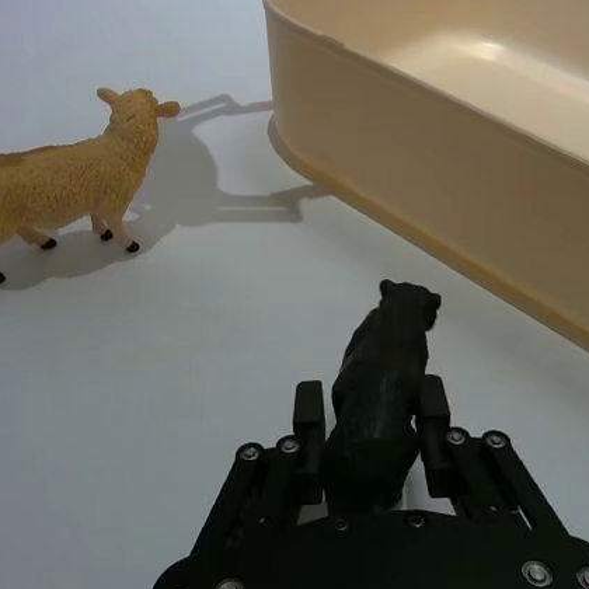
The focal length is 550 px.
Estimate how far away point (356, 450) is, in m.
0.15
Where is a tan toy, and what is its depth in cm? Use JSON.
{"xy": [42, 190], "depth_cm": 20.1}
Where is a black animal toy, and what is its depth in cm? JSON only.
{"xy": [382, 383], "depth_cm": 16.0}
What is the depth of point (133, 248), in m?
0.25
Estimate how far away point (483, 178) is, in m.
0.22
